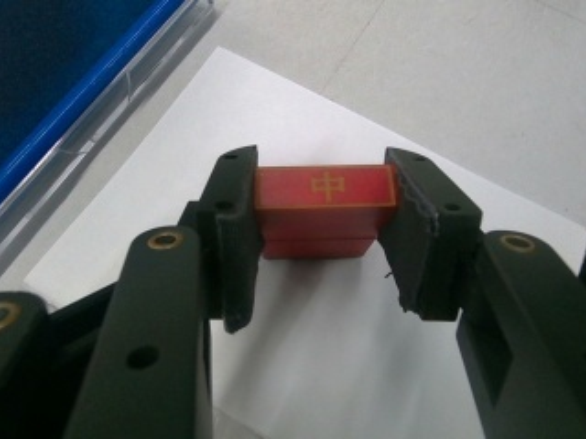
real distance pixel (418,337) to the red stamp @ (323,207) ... 65 mm
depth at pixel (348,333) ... 120 mm
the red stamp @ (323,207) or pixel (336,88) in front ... the red stamp @ (323,207)
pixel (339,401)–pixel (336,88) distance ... 108 mm
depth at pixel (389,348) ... 119 mm
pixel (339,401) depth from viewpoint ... 113 mm
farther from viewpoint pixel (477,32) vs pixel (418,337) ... pixel (477,32)
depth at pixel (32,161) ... 121 mm
